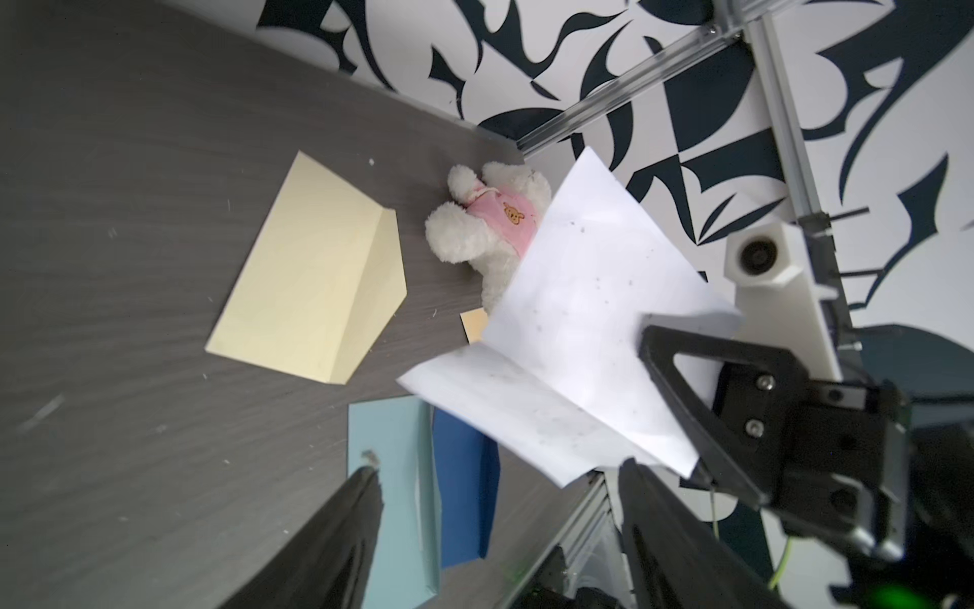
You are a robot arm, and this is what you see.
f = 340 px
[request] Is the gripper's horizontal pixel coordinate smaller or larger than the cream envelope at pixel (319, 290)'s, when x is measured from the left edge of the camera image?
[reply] larger
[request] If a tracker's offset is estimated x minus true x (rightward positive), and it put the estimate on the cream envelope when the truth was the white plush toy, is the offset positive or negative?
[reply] negative
